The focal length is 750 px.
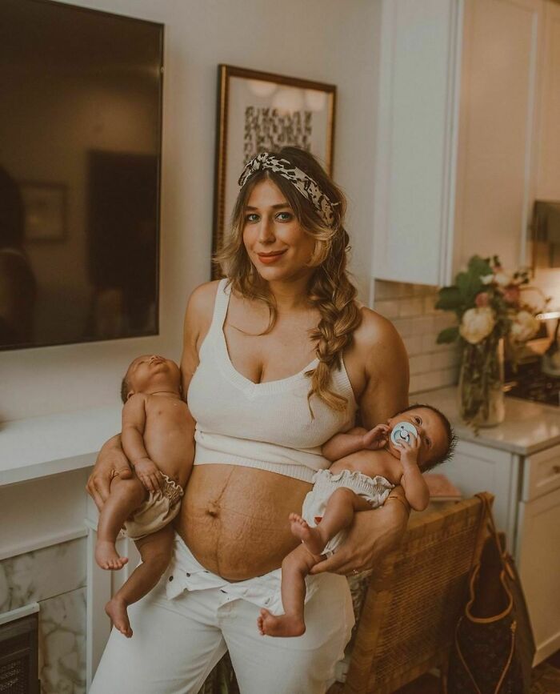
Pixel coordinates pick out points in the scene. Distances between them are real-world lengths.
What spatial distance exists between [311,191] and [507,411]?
1.94 meters

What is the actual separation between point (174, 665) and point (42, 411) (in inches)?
36.4

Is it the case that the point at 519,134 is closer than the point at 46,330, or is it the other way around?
the point at 46,330

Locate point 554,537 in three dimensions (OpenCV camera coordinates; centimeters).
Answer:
(106, 74, 292)

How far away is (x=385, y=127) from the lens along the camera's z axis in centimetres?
297

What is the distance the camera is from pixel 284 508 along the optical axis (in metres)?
1.49

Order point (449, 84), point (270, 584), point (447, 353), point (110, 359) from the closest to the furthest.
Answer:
point (270, 584) → point (110, 359) → point (449, 84) → point (447, 353)

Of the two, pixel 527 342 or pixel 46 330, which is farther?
pixel 527 342

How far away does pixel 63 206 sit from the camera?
1985 mm

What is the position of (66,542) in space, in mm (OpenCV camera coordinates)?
(-600, 549, 2121)

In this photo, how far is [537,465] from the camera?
2.72 metres

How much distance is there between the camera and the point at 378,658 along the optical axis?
7.66 feet

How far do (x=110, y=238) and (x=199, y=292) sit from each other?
55 centimetres

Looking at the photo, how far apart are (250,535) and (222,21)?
1701 millimetres

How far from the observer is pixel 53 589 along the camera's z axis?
6.94ft

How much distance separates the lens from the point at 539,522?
2.81m

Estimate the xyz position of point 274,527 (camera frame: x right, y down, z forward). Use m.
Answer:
(-0.01, 0.36, 1.48)

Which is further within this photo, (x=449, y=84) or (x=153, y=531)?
(x=449, y=84)

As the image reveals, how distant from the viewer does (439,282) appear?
9.36ft

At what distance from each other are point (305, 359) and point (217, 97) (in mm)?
1250

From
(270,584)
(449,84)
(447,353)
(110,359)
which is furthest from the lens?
(447,353)

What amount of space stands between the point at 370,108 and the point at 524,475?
1512mm

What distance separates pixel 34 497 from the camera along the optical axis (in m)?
2.04
